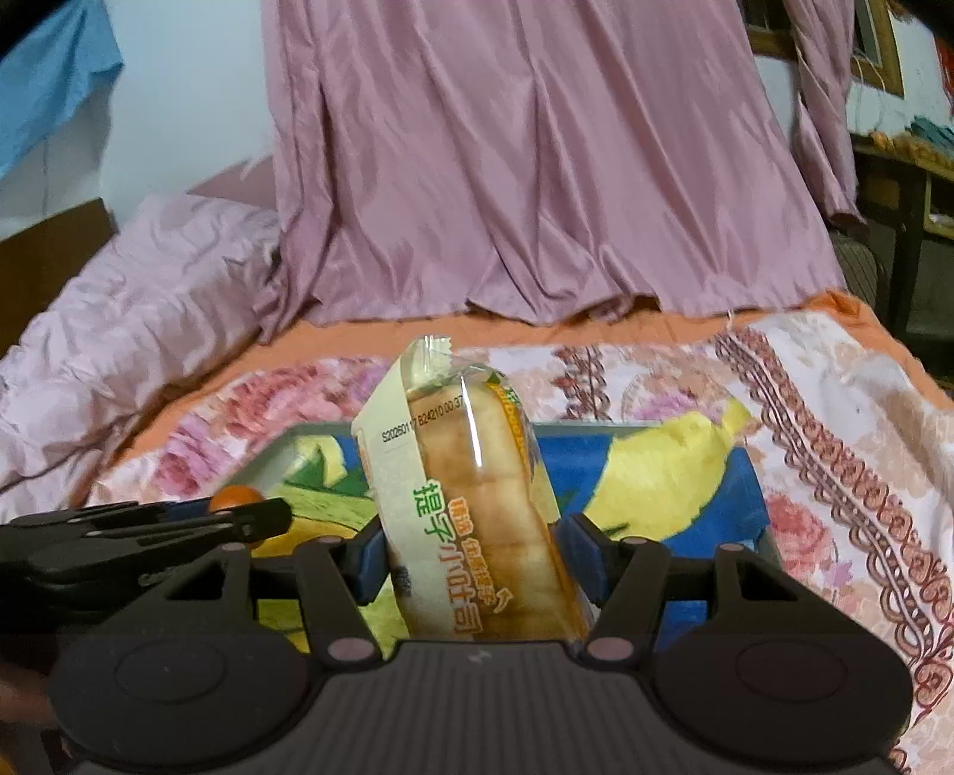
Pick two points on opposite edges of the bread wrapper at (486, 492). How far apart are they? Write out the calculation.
Actual span ≈ 4.8 cm
Edges: (382, 526), (545, 474)
Apparent span = √((545 − 382)² + (526 − 474)²) = 171 px
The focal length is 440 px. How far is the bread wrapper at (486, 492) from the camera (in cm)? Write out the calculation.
Depth = focal length × actual span ÷ apparent span = 440 × 4.8 ÷ 171 = 12.4 cm
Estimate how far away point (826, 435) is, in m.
0.283
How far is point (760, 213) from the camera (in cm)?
62.1
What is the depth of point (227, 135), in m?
0.981
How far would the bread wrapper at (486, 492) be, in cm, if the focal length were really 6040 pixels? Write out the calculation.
Depth = focal length × actual span ÷ apparent span = 6040 × 4.8 ÷ 171 = 169.5 cm
